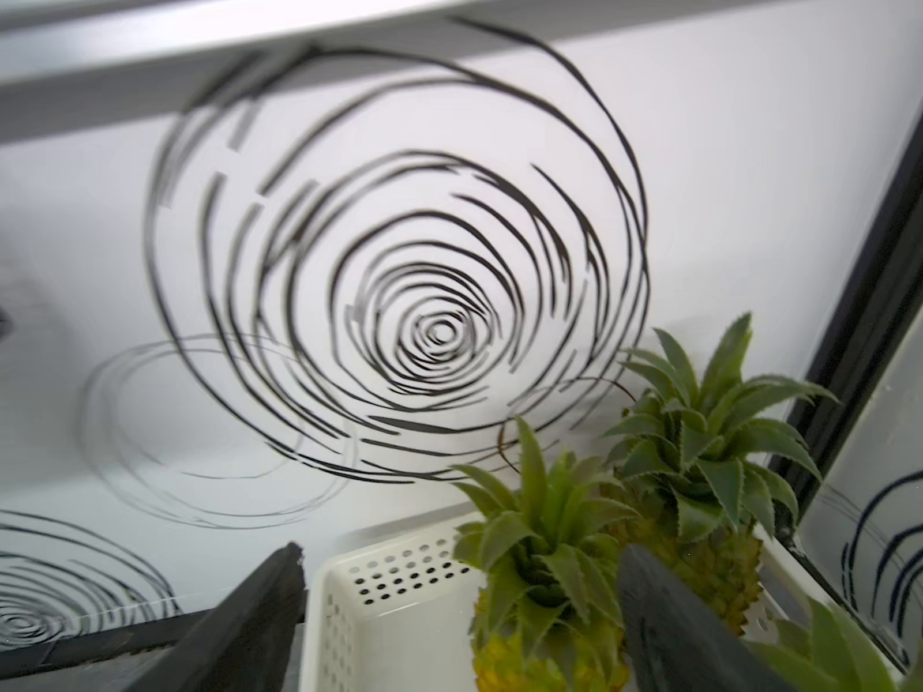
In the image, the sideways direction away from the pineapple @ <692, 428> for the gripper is left.
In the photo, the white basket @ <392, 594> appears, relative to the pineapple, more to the left.
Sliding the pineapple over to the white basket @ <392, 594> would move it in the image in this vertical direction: down.
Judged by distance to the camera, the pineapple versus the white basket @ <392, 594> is closer.
